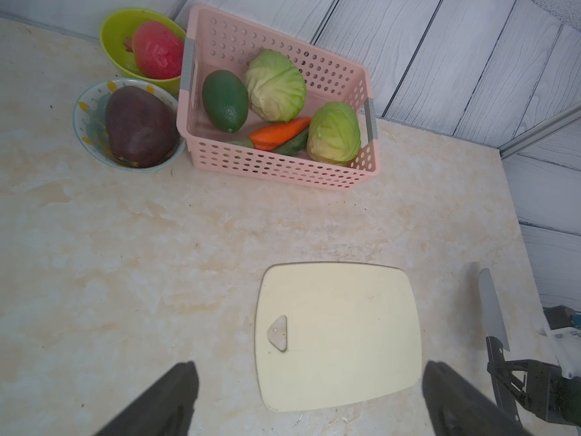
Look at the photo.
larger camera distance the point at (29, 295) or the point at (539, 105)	point at (539, 105)
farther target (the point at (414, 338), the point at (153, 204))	point at (414, 338)
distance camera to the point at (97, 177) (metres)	0.33
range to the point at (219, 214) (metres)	0.36
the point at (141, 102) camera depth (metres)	0.30
